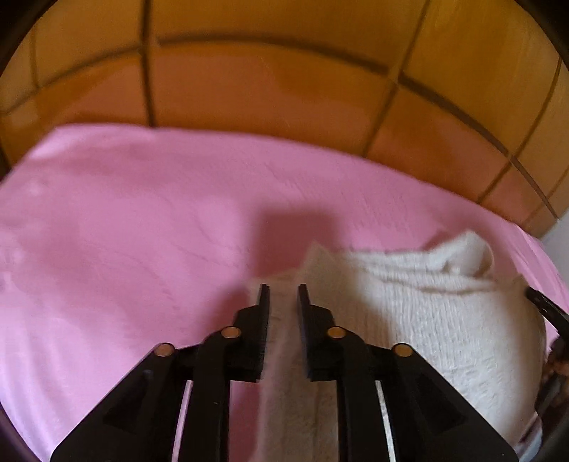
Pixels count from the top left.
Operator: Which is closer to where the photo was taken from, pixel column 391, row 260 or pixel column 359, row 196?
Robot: pixel column 391, row 260
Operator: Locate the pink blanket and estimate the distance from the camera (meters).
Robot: column 125, row 231, 0.169m
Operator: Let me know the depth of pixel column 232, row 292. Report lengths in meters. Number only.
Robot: 0.160
